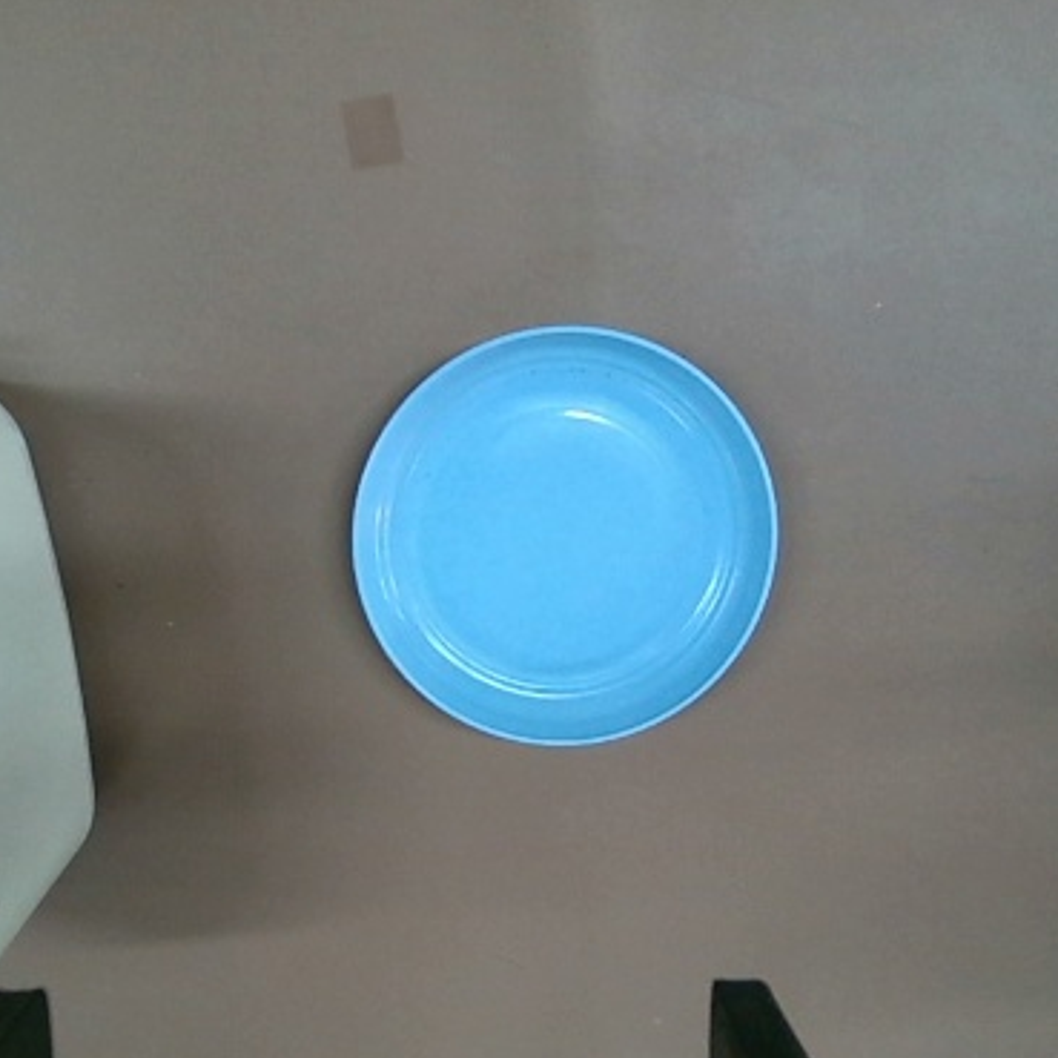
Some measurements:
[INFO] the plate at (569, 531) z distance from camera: 53 centimeters.
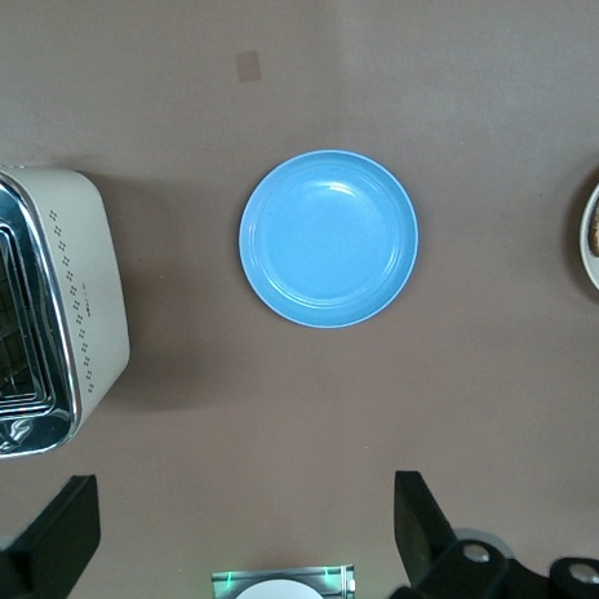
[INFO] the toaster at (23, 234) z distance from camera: 39 centimeters.
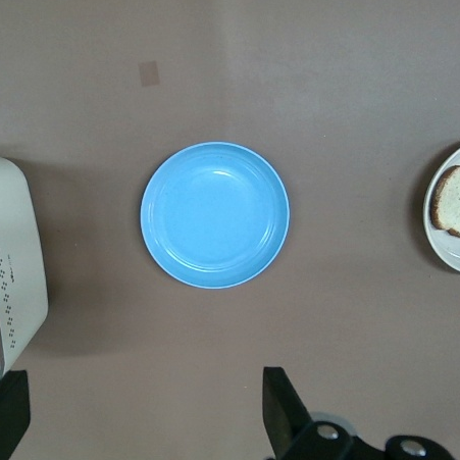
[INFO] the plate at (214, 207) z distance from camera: 54 centimeters.
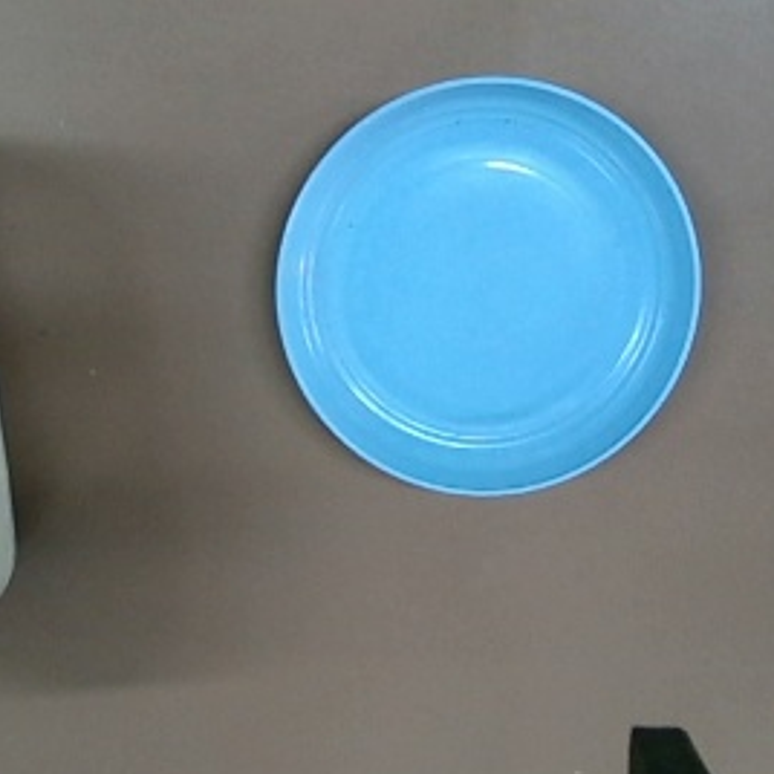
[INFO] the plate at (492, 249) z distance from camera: 54 centimeters.
